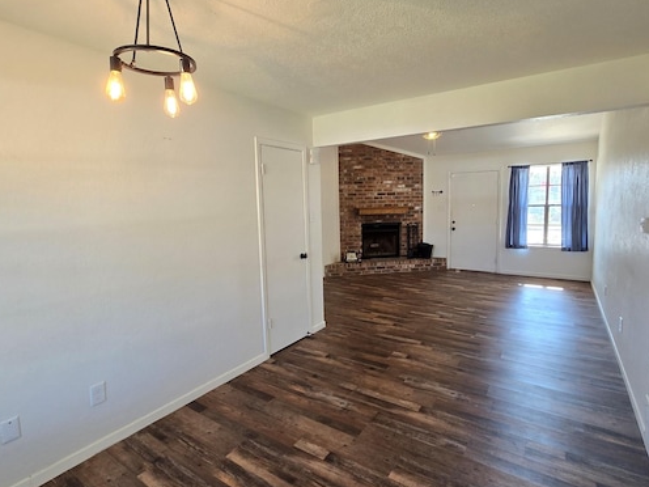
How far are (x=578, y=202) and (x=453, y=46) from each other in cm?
525

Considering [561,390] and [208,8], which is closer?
[208,8]

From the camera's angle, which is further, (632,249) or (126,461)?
(632,249)

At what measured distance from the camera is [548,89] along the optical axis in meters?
2.47

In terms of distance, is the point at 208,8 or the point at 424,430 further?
the point at 424,430

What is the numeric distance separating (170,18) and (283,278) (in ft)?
7.55

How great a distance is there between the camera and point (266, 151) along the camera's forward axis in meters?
3.23

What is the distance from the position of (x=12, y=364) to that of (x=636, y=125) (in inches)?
169

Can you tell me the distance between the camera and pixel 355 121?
3469 millimetres

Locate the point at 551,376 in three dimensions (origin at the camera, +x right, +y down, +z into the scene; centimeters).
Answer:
(185, 108, 278)

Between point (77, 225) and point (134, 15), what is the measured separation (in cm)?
115

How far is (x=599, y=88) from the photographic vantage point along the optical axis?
90.7 inches

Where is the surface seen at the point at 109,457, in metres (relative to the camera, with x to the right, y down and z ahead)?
(-1.26, 1.26, 2.15)

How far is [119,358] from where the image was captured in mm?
2287

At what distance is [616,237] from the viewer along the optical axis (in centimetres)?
330

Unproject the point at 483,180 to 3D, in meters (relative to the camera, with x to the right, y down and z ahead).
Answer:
(3.16, -1.25, 6.84)

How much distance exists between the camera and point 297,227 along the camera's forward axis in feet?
12.0

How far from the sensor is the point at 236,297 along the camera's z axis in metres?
3.03

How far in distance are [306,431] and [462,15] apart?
8.25 ft

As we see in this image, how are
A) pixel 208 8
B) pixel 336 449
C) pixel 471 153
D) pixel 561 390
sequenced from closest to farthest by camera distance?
pixel 208 8
pixel 336 449
pixel 561 390
pixel 471 153

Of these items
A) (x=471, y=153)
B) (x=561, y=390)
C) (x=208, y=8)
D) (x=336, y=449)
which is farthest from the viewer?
(x=471, y=153)

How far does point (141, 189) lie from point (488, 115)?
8.44ft

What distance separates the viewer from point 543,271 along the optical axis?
6.33 meters
